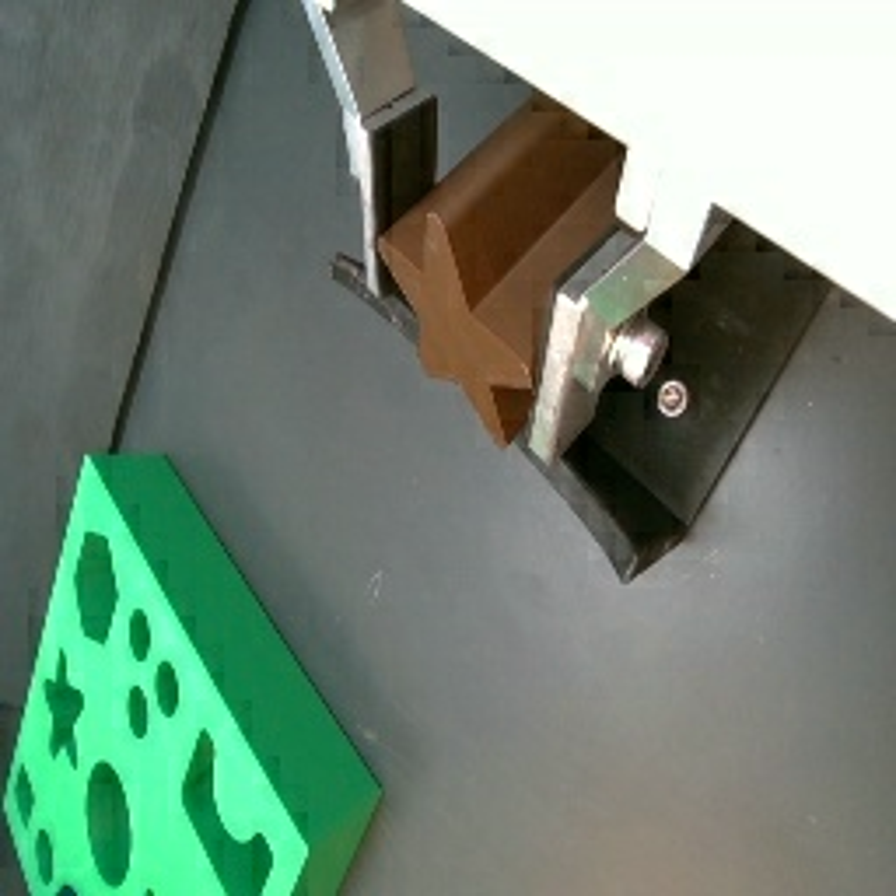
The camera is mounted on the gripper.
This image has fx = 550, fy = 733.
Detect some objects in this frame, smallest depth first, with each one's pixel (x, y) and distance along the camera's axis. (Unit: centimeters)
1. black plastic bracket: [638, 481], 19.3 cm
2. green shape sorter board: [173, 743], 27.7 cm

